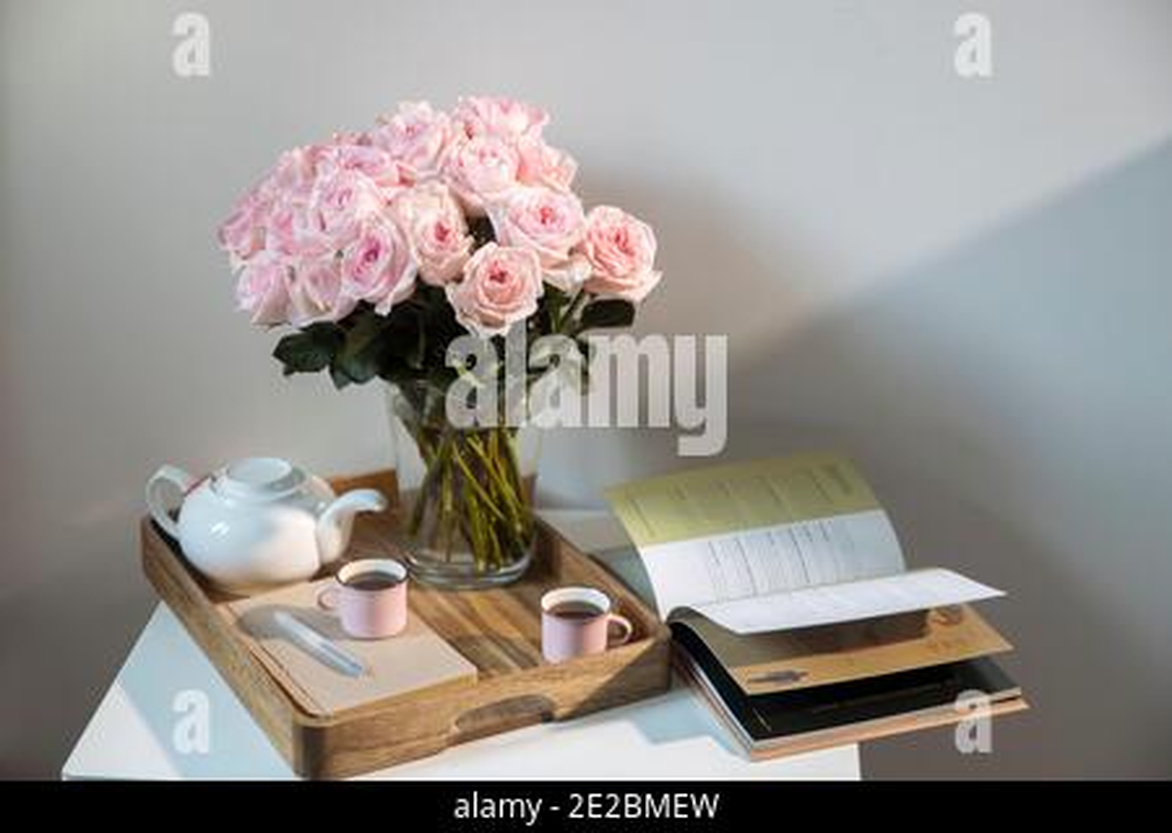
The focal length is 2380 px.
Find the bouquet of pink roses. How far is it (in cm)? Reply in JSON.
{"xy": [433, 282], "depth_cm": 200.4}
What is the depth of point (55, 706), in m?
2.47
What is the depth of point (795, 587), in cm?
215.3
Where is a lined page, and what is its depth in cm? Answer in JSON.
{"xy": [772, 560], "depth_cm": 216.3}
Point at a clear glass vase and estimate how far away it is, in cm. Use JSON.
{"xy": [462, 493], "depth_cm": 215.5}
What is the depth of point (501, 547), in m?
2.19
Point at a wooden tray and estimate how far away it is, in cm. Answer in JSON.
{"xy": [459, 623], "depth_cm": 211.9}
